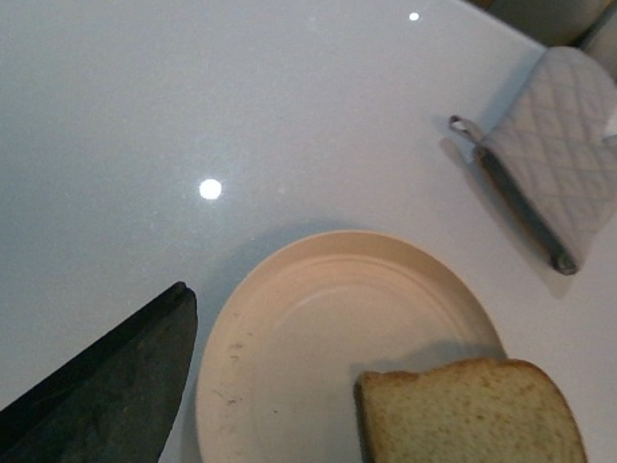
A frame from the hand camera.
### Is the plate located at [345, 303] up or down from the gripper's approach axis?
down

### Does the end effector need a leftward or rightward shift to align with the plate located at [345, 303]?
left

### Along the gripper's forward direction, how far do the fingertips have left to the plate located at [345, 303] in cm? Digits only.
22.1

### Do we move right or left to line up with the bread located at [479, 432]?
right

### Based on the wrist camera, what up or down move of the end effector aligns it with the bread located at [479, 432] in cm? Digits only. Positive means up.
-22.7

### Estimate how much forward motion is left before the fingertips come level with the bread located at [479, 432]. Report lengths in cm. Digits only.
13.6

